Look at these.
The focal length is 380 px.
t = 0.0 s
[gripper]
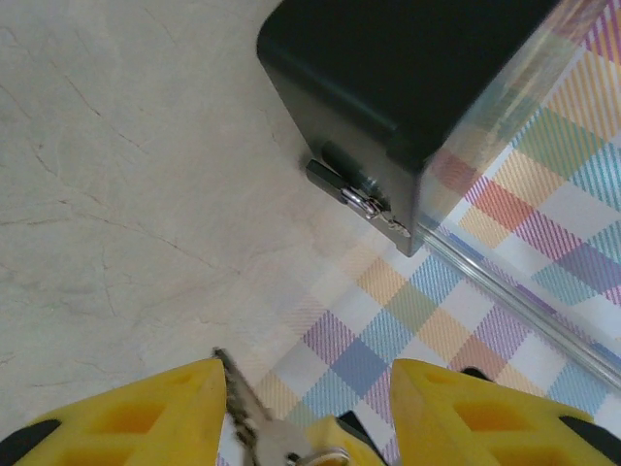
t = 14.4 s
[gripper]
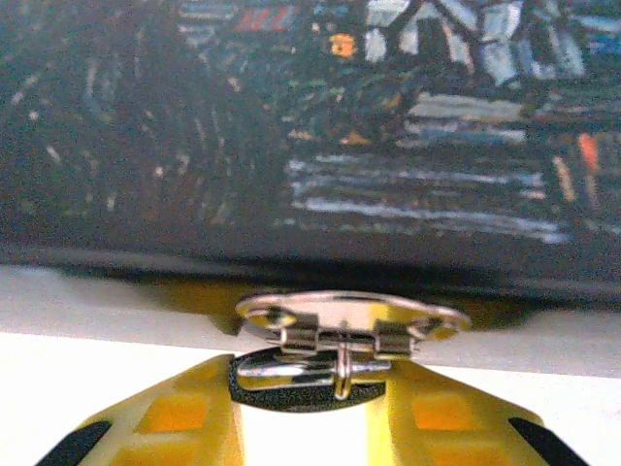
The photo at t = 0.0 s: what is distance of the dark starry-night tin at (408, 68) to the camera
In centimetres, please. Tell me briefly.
The dark starry-night tin at (408, 68) is at a depth of 12.8 centimetres.

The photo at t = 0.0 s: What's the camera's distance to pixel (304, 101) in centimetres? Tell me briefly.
Looking through the camera, pixel (304, 101) is about 16.4 centimetres away.

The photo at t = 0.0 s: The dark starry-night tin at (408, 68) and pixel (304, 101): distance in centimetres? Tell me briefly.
Between the dark starry-night tin at (408, 68) and pixel (304, 101), the distance is 5.0 centimetres.

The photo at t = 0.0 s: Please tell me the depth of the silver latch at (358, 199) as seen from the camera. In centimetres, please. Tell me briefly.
The silver latch at (358, 199) has a depth from the camera of 24.0 centimetres.

